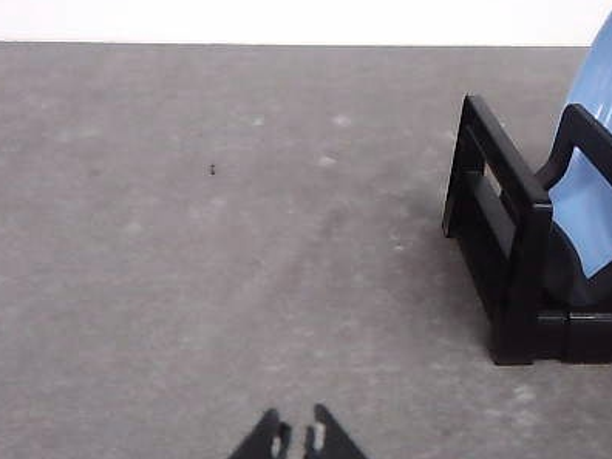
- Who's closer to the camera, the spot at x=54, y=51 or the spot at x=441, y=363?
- The spot at x=441, y=363.
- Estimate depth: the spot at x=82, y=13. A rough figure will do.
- 27 inches.
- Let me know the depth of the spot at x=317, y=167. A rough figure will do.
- 19 inches.
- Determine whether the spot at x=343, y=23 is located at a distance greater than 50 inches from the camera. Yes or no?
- No.
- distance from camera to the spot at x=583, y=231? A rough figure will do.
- 14 inches.
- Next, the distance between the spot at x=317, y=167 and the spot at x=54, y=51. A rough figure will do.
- 14 inches.
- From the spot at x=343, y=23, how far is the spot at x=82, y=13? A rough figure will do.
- 10 inches.
